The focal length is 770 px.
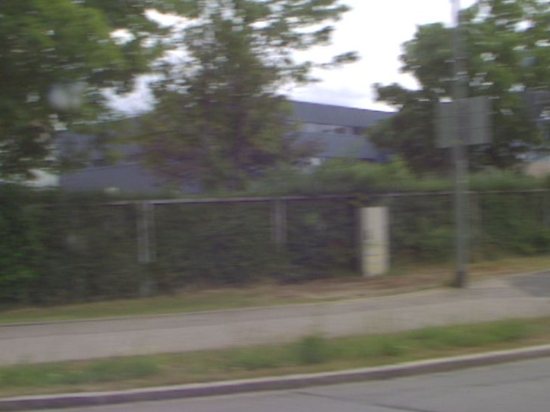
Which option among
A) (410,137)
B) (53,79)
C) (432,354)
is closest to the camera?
(432,354)

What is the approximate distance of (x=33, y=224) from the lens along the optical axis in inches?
506

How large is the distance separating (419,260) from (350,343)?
9.95 meters

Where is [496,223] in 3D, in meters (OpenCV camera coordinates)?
(5.60, 0.45, 19.77)

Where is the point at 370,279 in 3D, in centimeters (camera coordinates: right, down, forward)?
(203, 152, 1642)

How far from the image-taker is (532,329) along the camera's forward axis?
9066mm

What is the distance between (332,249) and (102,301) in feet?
17.7

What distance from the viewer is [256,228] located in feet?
51.1

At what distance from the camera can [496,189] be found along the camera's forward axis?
19.8m

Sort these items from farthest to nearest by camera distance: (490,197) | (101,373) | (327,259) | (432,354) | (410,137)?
(410,137), (490,197), (327,259), (432,354), (101,373)

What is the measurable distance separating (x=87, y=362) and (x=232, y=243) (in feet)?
24.9

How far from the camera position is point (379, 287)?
1433 centimetres

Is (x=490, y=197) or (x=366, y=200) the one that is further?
(x=490, y=197)

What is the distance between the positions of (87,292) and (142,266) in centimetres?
113

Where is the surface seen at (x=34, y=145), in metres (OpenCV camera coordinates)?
(-4.73, -1.14, 15.15)

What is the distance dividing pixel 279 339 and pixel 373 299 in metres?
4.10

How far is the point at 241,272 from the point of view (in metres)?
15.4

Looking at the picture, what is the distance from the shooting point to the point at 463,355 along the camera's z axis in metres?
7.91

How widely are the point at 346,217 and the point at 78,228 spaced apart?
6.17 metres

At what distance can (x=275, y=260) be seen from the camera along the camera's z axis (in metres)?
15.8

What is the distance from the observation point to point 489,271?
17605 millimetres

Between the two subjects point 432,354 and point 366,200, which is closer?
point 432,354

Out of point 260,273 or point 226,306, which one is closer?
point 226,306
